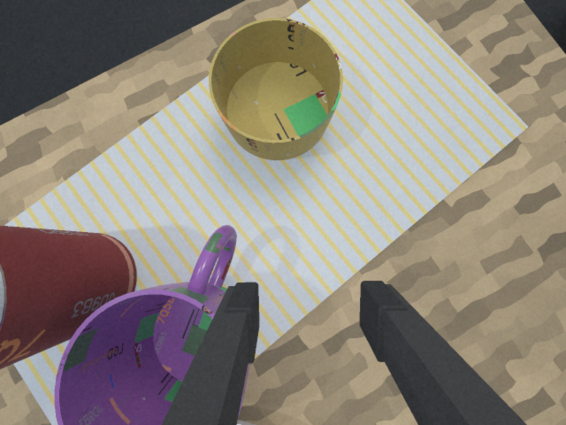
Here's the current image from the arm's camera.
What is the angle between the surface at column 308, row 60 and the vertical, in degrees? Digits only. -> 3
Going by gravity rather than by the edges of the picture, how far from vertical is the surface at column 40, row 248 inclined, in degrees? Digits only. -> 0
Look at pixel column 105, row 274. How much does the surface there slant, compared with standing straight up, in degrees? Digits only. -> 0
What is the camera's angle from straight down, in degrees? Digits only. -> 7
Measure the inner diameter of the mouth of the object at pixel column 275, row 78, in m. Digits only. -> 0.092
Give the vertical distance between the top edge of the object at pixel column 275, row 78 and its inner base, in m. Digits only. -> 0.042
